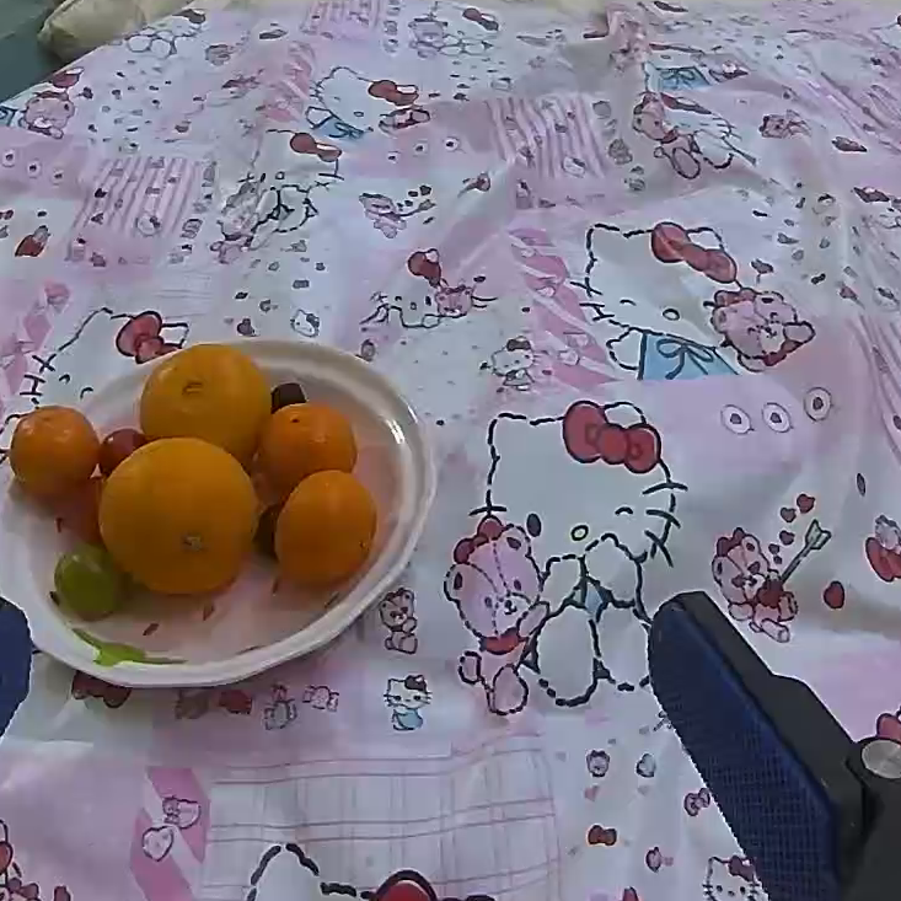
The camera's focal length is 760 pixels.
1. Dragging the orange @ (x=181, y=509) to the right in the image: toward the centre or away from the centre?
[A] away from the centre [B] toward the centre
[B]
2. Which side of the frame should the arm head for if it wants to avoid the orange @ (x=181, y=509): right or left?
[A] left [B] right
[B]
